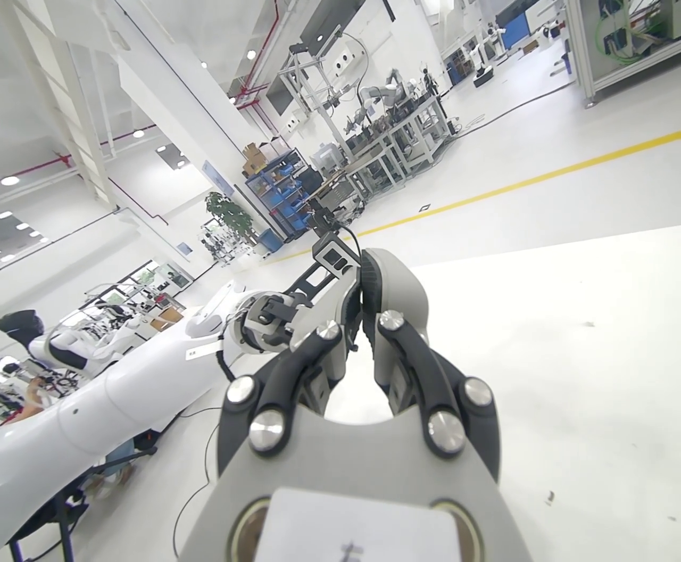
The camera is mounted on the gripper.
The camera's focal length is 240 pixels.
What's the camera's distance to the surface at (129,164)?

558.1 cm.

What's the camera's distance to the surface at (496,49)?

483.4 cm.

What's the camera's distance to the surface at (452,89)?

537.2 cm.

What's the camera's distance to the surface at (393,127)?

360.1 cm.

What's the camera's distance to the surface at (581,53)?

203.1 cm.

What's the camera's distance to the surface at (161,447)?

207.9 cm.

